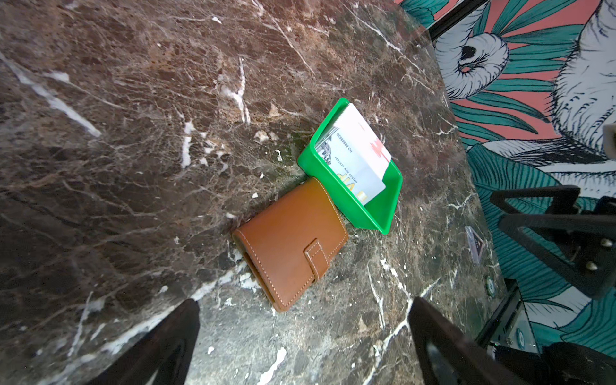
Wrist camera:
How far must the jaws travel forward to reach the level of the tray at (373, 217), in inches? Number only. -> 5.9
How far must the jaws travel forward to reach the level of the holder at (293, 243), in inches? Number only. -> 3.6
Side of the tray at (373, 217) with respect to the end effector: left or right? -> right
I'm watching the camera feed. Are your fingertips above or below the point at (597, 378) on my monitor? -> above
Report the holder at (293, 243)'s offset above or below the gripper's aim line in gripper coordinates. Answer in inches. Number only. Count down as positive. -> 1.7
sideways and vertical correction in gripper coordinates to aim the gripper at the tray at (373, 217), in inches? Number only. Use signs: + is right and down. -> 3.4, 2.2
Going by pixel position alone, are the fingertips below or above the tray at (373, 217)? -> below
